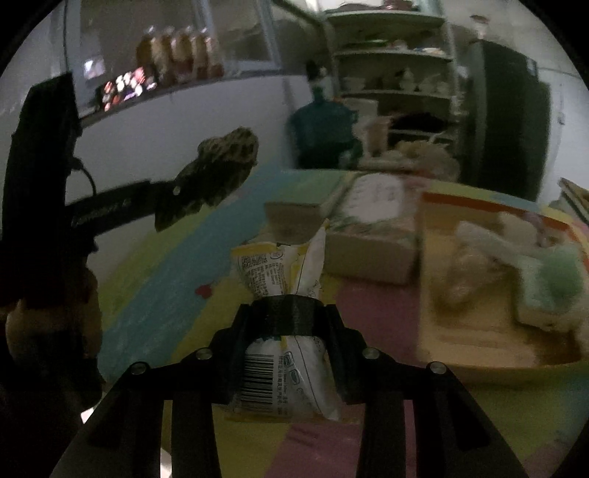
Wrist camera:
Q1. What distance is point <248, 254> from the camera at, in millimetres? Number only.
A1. 130

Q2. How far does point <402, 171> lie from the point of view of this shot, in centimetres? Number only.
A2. 84.2

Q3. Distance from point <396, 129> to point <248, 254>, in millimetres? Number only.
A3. 1883

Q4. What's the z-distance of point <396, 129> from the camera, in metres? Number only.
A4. 1.481

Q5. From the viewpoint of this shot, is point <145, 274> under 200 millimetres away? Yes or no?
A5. No

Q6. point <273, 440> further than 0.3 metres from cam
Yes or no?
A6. No

